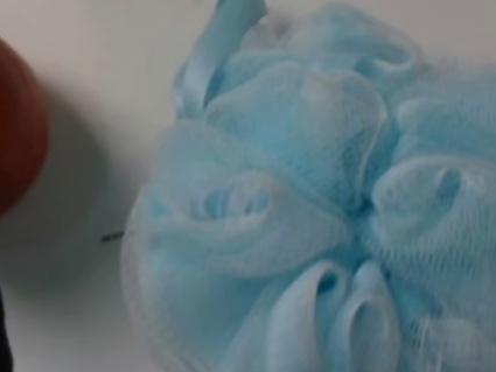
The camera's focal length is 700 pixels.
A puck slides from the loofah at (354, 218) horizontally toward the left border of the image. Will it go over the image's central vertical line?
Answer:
Yes
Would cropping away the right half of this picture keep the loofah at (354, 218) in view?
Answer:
No
